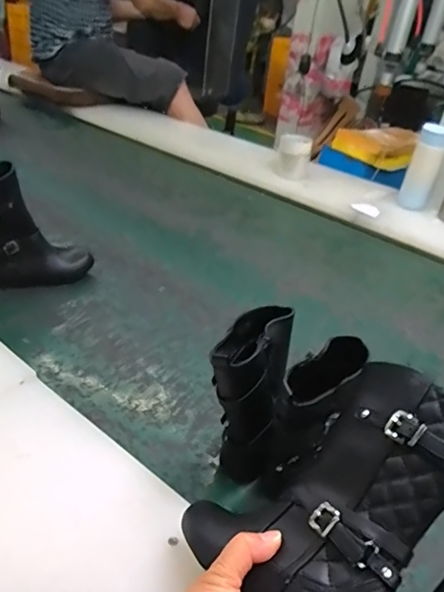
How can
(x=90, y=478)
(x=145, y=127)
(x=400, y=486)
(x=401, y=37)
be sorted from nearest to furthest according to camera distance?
1. (x=400, y=486)
2. (x=90, y=478)
3. (x=401, y=37)
4. (x=145, y=127)

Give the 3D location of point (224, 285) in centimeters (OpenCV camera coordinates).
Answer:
(0.4, -1.6, 87.0)

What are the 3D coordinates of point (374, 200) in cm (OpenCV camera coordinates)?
(39.7, -24.4, 128.2)

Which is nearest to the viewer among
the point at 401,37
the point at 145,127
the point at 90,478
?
the point at 90,478

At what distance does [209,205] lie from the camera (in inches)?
47.02

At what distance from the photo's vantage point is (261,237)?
105.5cm

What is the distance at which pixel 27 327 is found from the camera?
750mm

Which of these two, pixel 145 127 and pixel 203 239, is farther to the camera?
pixel 145 127

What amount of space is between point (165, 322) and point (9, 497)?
393 millimetres

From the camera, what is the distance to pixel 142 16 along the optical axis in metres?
1.971

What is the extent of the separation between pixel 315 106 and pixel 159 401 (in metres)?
1.384

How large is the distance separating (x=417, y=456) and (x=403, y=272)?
2.564 ft

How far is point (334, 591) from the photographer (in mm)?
285

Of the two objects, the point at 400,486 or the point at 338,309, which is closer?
the point at 400,486

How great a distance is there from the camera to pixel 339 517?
308 mm

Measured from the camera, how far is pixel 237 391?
0.457 m

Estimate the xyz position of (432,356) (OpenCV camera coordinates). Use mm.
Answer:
(349, 101, 784)

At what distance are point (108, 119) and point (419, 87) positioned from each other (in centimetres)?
125.0

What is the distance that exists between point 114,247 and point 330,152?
0.783m

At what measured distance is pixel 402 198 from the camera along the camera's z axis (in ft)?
4.002

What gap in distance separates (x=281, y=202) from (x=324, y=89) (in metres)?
0.597

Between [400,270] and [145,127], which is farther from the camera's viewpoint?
[145,127]

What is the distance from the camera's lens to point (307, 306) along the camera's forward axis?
847 mm
